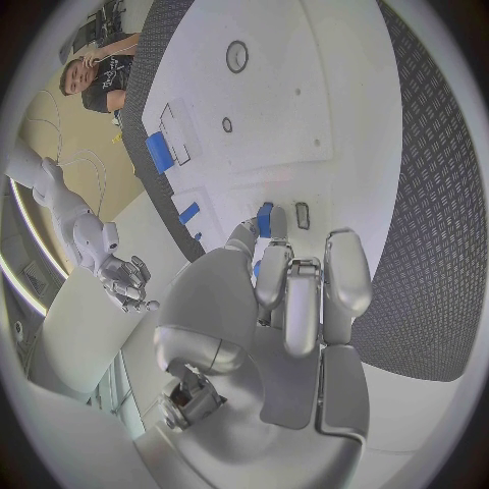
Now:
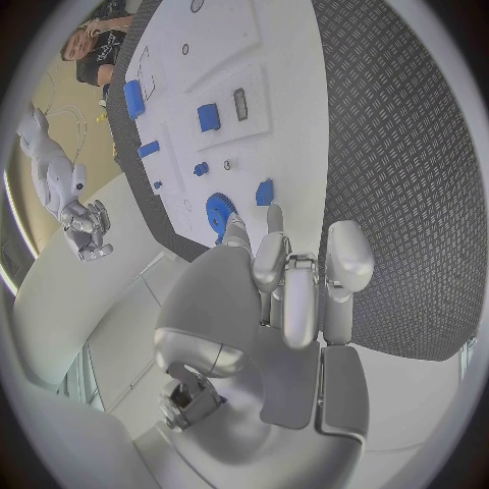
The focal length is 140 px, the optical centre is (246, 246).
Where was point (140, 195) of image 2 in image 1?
[171, 227]
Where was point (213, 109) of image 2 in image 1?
[270, 211]
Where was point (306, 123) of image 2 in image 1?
[362, 245]
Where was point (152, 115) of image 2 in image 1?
[185, 173]
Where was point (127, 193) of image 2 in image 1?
[152, 209]
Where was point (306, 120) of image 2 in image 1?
[363, 242]
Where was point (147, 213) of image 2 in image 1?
[180, 242]
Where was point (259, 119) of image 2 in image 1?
[320, 233]
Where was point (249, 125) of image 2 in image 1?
[308, 234]
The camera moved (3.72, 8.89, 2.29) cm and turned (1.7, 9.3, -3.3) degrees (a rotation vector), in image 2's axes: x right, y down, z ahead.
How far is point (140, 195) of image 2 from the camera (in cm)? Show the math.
In image 1: (171, 227)
Lens distortion: too large to triangulate
Estimated depth ≈ 42.1 cm
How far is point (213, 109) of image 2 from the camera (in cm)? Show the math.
In image 1: (270, 211)
Lens distortion: too large to triangulate
Estimated depth ≈ 11.4 cm
